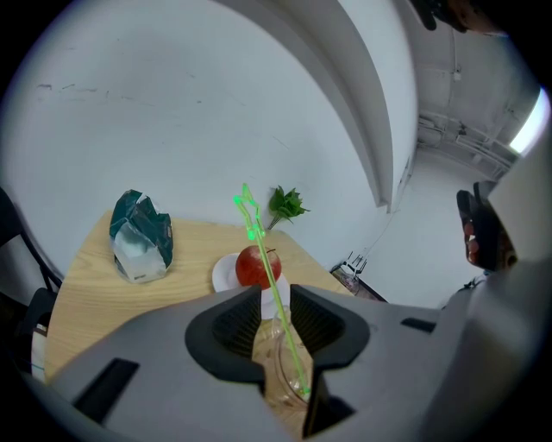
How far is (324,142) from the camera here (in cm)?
49.7

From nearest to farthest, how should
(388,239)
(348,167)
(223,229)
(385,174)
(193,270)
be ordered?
(193,270) → (223,229) → (348,167) → (385,174) → (388,239)

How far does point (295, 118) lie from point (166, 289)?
551 mm

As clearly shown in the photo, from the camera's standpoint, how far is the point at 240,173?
37.1 cm

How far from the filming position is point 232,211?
41.7cm

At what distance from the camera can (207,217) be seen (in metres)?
0.374

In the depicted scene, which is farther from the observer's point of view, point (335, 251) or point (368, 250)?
point (368, 250)

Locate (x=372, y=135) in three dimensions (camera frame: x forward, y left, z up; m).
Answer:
(0.625, -0.614, 0.546)

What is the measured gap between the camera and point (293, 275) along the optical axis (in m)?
0.330

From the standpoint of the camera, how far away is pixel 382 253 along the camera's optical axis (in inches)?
81.32

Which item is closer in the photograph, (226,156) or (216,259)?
(216,259)

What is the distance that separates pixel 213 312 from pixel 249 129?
0.405 m

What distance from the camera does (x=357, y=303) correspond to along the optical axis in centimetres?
6.4

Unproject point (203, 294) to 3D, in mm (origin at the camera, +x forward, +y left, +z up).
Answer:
(175, 113, -117)

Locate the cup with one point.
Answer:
(280, 363)

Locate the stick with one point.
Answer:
(267, 268)

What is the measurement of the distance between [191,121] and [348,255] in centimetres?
236.4

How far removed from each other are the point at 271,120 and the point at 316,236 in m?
0.721

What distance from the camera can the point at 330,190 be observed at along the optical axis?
0.696 meters
